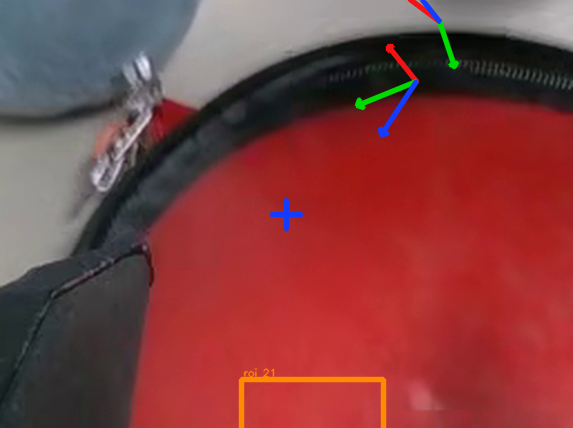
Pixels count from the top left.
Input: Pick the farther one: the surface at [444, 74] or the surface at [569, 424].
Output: surface at [444, 74]
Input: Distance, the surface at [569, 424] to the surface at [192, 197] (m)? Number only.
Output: 0.087
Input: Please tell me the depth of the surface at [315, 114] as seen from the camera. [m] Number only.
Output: 0.204
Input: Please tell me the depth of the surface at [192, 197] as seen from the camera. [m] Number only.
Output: 0.186
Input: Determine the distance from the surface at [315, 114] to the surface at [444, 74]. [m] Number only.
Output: 0.034
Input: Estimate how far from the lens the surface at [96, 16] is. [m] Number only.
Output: 0.205
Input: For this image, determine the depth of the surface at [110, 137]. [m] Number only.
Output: 0.213
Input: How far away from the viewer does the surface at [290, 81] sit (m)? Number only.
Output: 0.202
